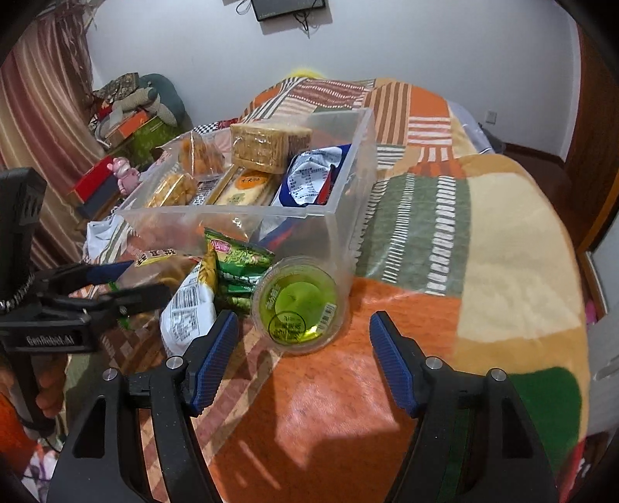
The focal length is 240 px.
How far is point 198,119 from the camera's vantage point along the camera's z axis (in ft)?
4.74

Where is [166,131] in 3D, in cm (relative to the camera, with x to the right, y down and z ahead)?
(-95.5, -88.0, 130.8)

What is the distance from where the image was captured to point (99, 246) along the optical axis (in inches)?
22.42

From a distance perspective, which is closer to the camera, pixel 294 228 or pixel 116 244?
pixel 294 228

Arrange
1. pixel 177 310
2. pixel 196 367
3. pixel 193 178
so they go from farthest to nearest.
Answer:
pixel 193 178 → pixel 177 310 → pixel 196 367

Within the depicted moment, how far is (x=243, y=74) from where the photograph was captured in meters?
1.17

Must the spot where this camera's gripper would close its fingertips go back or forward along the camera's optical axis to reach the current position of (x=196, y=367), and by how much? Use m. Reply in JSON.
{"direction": "back", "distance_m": 0.056}

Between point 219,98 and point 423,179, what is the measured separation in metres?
1.66

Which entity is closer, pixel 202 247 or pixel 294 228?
pixel 294 228

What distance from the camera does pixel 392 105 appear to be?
47.9cm

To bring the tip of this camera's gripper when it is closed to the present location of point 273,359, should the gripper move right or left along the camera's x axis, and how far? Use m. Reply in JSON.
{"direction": "left", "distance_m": 0.020}

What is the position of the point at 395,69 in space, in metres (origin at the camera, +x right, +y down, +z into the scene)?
(0.556, -1.115, 1.014)

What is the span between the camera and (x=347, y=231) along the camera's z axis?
13.9cm

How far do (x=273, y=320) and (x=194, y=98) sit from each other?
1.82 metres

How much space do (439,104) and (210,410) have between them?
68.4 cm

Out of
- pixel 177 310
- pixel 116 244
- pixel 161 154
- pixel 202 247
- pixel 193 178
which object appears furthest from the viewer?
pixel 161 154

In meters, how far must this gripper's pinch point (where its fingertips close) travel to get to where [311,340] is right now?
0.02

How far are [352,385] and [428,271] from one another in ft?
0.32

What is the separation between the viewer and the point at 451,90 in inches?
39.67

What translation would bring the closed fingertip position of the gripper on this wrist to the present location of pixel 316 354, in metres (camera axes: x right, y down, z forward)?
(0.007, 0.023, 0.010)

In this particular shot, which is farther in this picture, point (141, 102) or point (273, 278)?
point (141, 102)

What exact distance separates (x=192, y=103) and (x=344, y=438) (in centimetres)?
192.0

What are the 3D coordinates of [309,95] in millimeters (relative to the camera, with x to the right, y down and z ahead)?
(18, -425, 525)

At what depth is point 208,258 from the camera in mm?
156

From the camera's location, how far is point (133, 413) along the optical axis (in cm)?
5.5

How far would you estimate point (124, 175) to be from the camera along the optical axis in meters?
0.83

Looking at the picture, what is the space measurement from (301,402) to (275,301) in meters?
0.06
